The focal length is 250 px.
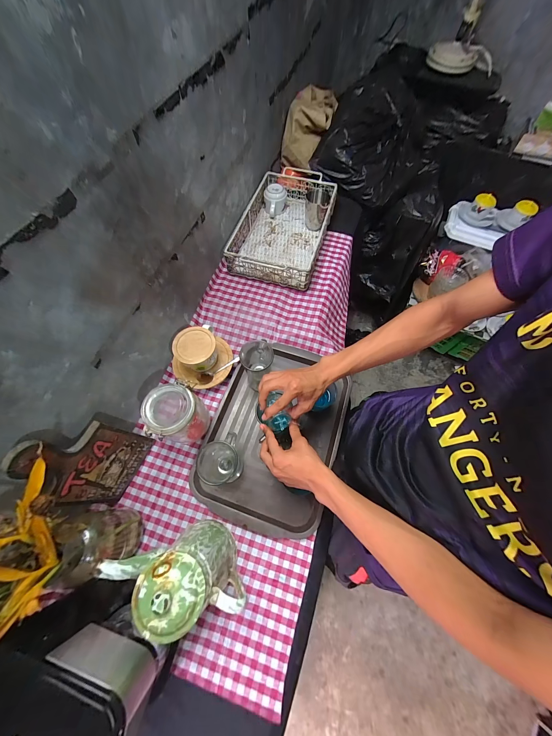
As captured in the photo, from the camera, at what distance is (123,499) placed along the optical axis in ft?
1.782

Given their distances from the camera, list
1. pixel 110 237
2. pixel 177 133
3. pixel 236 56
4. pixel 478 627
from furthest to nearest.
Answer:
pixel 236 56 → pixel 177 133 → pixel 110 237 → pixel 478 627

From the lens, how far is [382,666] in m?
0.901

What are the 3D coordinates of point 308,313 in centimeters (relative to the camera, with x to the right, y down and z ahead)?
(9.4, -15.6, 70.5)

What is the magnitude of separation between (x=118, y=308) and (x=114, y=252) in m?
0.092

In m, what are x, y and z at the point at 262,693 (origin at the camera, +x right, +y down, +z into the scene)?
(-0.023, 0.559, 0.425)

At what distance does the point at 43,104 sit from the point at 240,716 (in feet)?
2.950

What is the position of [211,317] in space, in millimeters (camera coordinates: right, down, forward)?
(-184, -144, 709)

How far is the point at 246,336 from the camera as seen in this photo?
69.7 cm

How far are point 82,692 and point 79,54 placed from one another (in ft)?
2.272

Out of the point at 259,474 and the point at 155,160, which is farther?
the point at 259,474

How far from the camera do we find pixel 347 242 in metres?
0.815

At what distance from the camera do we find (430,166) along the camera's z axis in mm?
1009

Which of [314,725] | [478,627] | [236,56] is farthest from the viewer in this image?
[314,725]

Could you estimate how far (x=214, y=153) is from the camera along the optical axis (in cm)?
55.4

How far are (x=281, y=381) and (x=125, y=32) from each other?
0.504 metres

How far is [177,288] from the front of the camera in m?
0.587

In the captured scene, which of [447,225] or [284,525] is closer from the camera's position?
[284,525]

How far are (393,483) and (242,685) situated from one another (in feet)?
1.498

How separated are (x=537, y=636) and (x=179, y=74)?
31.96 inches

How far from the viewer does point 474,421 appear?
27.7cm

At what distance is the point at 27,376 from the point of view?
1.083 feet

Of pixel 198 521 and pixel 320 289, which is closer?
pixel 198 521
